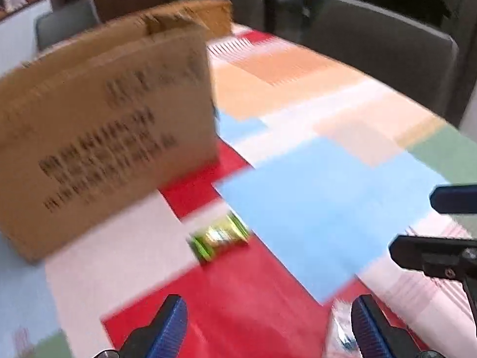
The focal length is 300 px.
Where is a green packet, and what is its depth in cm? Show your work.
Position in the image: (227, 232)
Endpoints: (195, 253), (244, 223)
Size in the image = √((244 − 195)² + (253 − 223)²) = 57 px
True size ≈ 4.9 cm
Distance from the camera = focal length × true size / size in the image = 300 × 4.9 / 57 = 25.8 cm
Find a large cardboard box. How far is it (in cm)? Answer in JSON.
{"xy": [105, 119], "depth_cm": 19.9}
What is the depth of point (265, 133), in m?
0.35
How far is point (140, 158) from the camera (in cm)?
24.7
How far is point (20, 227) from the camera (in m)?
0.20
